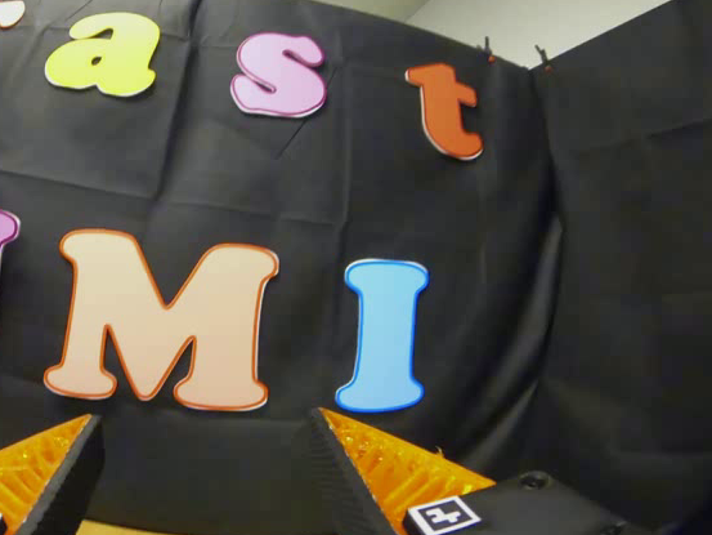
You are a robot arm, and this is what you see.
Figure out the depth difference between the point at (x=281, y=137) and the closer point at (x=117, y=405)
(in centimetres) Digits only.
20.1
What is the depth value of the point at (x=546, y=326) in centimetres? Digits only.
88.0
Which would the camera see as farther away: the point at (x=211, y=192) or the point at (x=250, y=21)?
point at (x=250, y=21)
